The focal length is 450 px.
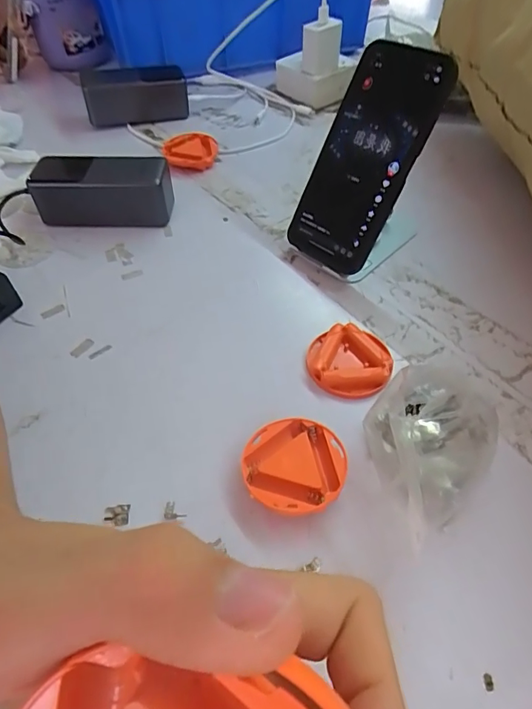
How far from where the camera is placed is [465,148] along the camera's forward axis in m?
0.557

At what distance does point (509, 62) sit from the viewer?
41.1 cm

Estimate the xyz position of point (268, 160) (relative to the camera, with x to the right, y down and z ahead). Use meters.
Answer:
(0.003, -0.249, 0.581)

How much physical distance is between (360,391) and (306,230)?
16.7 centimetres

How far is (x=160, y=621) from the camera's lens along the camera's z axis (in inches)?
2.61

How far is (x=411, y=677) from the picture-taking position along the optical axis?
22.9 centimetres

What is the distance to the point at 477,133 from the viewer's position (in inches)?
23.18

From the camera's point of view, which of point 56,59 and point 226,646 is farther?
point 56,59

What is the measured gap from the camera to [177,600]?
6.6cm

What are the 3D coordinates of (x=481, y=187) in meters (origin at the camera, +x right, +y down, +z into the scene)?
(0.241, -0.187, 0.507)

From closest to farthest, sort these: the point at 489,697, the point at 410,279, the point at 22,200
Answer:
the point at 489,697
the point at 410,279
the point at 22,200

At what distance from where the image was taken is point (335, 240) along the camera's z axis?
402 millimetres

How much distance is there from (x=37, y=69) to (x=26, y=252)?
1.508 ft

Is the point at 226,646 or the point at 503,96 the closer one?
the point at 226,646

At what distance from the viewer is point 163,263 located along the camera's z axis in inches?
17.17

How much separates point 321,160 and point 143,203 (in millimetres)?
175

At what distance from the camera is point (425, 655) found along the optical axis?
0.235 m

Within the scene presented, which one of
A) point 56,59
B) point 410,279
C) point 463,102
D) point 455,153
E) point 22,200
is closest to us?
point 410,279

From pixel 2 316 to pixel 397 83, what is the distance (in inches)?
14.88

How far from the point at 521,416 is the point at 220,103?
0.561 meters

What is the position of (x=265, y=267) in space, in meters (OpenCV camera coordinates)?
(-0.001, -0.084, 0.437)

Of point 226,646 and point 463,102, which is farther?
point 463,102

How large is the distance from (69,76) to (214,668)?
2.763ft
